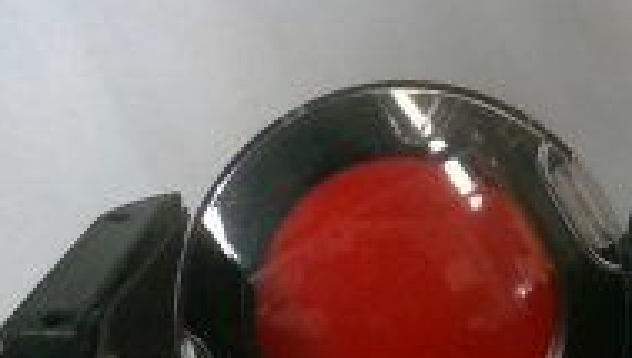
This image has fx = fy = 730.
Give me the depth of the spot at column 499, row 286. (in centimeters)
8.1
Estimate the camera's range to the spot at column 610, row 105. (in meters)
0.184
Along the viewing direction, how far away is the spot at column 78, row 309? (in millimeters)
68
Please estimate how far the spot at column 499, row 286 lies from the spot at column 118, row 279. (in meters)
0.041
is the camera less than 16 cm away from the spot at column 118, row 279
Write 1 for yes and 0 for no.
1
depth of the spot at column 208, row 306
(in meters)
0.082
